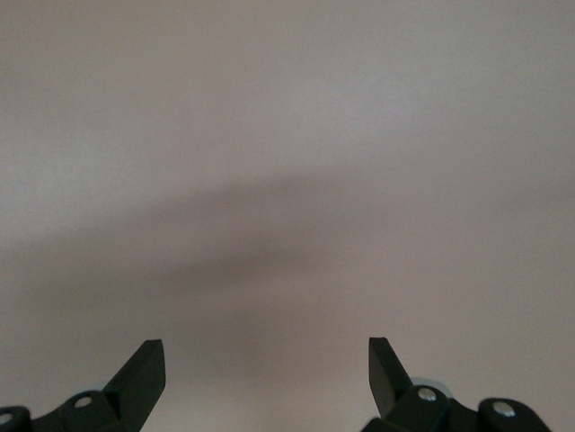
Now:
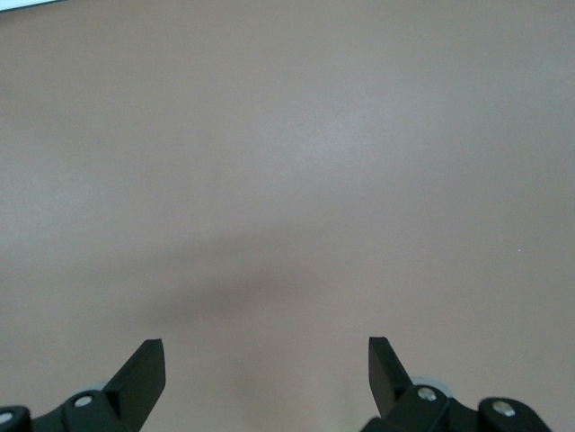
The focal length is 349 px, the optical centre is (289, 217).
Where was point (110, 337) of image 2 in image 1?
[107, 357]
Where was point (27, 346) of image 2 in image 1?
[13, 363]
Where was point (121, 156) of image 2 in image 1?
[111, 139]
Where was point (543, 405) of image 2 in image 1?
out of view
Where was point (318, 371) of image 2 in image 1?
[356, 408]
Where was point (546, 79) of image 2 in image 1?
out of view
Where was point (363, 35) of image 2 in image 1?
out of view
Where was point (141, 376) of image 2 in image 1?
on the gripper
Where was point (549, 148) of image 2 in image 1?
out of view
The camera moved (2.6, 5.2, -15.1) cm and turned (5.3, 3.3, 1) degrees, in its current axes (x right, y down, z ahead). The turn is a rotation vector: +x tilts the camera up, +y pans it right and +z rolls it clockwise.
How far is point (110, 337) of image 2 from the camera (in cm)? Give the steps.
In image 1: (107, 357)
Lens distortion: small
Corrected for the turn = (107, 357) rotated by (-5.3, -3.3, -1) degrees = (75, 405)
Parallax in y = 405 - 337 = 68 px
Pixels from centre = 405 - 217 = 188 px
Depth = (focal length · move down - pixels from centre · move ahead) / parallax = (349 · 5.2 - 188 · (-15.1)) / 68 = (1814.8 - (-2838.8)) / 68 = 4653.6 / 68 = 68.4 cm
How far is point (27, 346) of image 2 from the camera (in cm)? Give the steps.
In image 1: (13, 363)
Lens distortion: small
Corrected for the turn = (13, 363) rotated by (-5.3, -3.3, -1) degrees = (-32, 417)
Parallax in y = 417 - 346 = 71 px
Pixels from centre = 417 - 217 = 200 px
Depth = (focal length · move down - pixels from centre · move ahead) / parallax = (349 · 5.2 - 200 · (-15.1)) / 71 = (1814.8 - (-3020)) / 71 = 4834.8 / 71 = 68.1 cm
